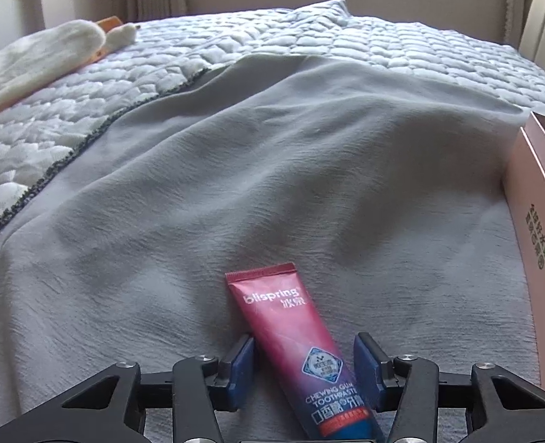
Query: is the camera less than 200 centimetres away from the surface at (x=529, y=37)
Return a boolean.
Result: true
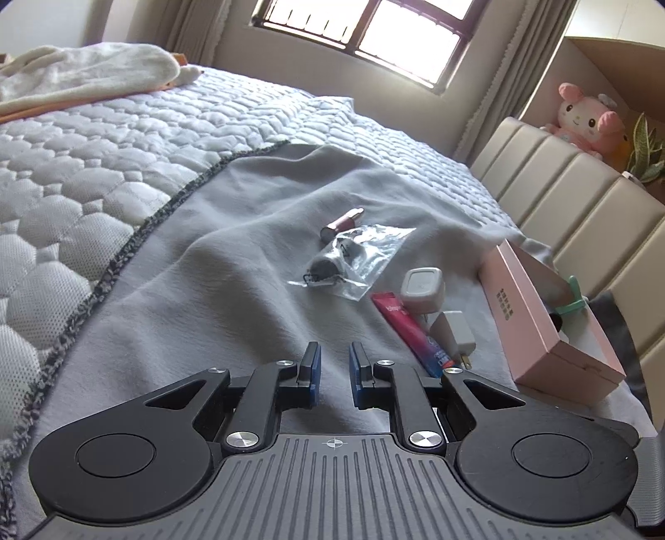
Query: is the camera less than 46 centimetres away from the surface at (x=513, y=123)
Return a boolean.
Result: false
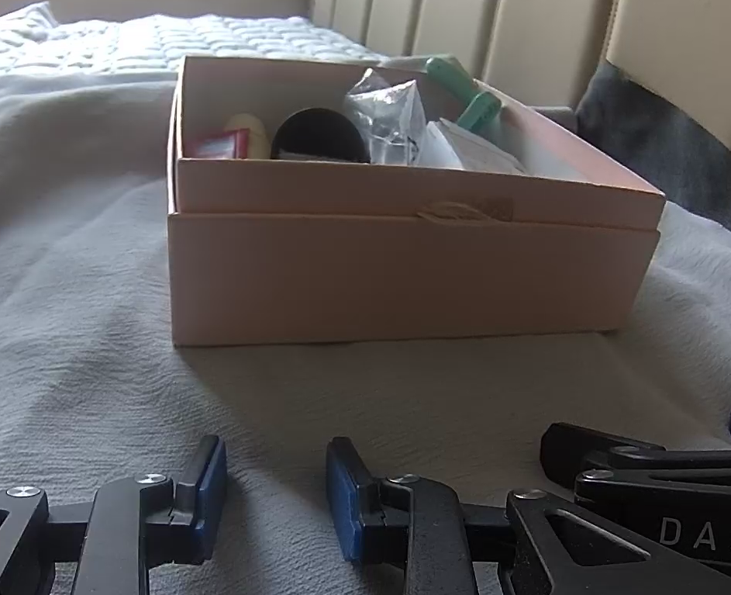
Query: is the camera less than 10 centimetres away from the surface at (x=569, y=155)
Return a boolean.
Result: false
